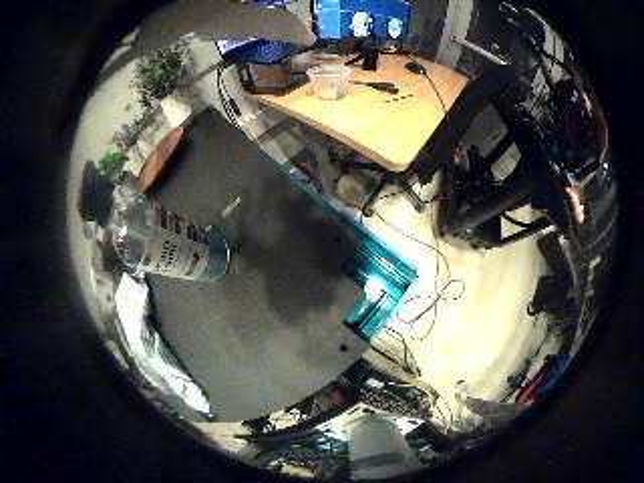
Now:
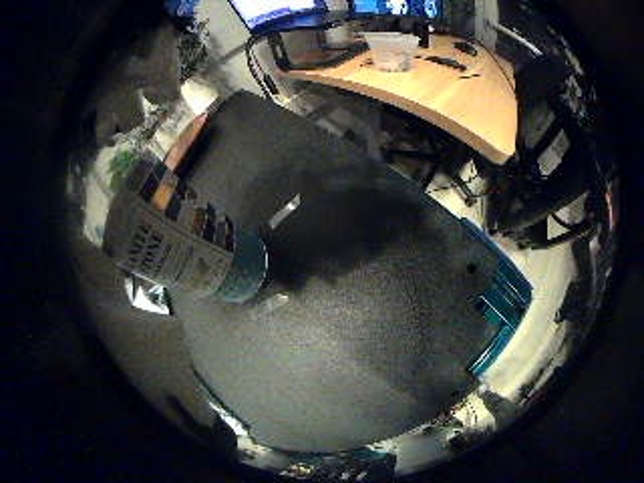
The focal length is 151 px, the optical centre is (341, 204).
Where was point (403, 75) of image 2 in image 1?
[335, 103]
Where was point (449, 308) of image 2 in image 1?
[321, 267]
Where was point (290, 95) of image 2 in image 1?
[255, 111]
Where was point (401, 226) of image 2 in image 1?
[293, 215]
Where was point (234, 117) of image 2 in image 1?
[202, 137]
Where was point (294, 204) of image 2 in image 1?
[236, 202]
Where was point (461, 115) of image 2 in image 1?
[368, 137]
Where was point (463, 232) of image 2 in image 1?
[334, 218]
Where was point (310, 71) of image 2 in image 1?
[267, 96]
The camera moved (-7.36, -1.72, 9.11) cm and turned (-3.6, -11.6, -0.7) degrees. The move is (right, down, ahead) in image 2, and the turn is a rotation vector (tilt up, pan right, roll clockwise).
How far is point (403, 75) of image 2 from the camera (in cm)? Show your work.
Same point in image 1: (335, 103)
Lens distortion: too large to triangulate
Depth ≈ 23.8 cm
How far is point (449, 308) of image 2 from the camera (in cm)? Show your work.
Same point in image 1: (321, 267)
Lens distortion: too large to triangulate
Depth ≈ 8.5 cm
